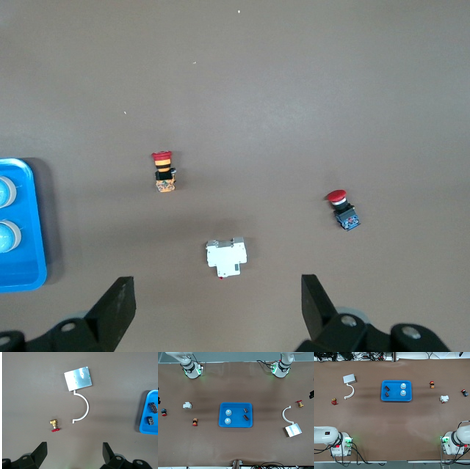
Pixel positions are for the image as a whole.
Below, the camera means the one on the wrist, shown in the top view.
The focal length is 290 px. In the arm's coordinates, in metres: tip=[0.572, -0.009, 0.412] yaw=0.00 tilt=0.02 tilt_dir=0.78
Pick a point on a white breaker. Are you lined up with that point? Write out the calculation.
White breaker: pixel (224, 256)
Where the gripper would land: (227, 185)
Gap right in the picture ~ -0.007 m
Gap up in the picture ~ -0.139 m
Picture right, in the arm's axes = (cos(yaw), sin(yaw)) = (cos(0.00), sin(0.00)) = (1.000, 0.000)
Picture up, in the arm's axes = (-sin(yaw), cos(yaw)) = (0.000, 1.000)
Move = gap right * picture right + gap up * picture up = -0.007 * (1.000, 0.000) + (-0.139) * (0.000, 1.000) = (-0.007, -0.139) m
Goal = tip + move = (0.572, -0.009) + (-0.007, -0.139) = (0.565, -0.148) m
Length of the move = sqrt((-0.007)**2 + (-0.139)**2) = 0.139 m
Lined up (within 0.02 m)? 0.139 >= 0.02, so no
